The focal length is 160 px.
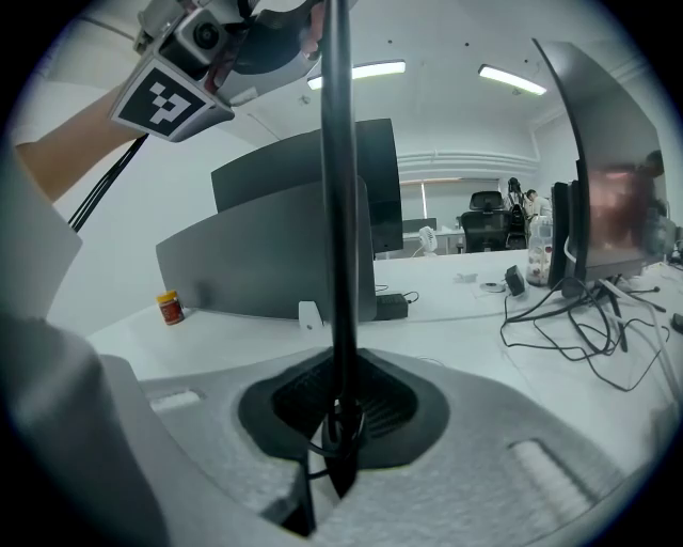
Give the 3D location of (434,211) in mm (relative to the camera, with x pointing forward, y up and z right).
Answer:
(3003, 1218, 1886)

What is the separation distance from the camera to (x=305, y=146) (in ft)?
1.24

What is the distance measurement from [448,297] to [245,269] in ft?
1.53

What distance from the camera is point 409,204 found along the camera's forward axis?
311.2 cm

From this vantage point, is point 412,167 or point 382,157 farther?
point 412,167

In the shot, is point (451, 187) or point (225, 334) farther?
point (451, 187)

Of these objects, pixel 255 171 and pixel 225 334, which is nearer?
pixel 225 334

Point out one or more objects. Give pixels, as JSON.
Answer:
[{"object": "thin black pole", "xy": [337, 213]}]

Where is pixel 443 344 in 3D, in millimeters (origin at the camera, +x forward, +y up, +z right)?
(207, -113, 149)

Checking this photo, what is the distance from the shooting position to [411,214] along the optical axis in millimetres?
3144

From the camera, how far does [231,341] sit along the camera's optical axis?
0.27m

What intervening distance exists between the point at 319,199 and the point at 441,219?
3559 millimetres

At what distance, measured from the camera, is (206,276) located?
1.183ft

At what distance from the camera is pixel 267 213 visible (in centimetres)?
26.5

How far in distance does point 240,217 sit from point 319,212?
171 millimetres

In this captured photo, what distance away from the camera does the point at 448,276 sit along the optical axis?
48.3 centimetres

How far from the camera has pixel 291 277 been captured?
11.44 inches

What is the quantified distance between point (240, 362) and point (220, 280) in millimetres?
234
